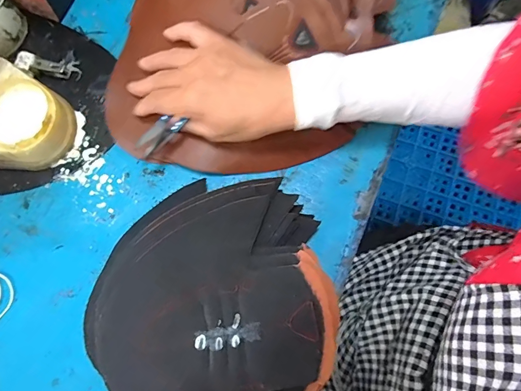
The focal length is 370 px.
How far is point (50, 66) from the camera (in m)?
0.385
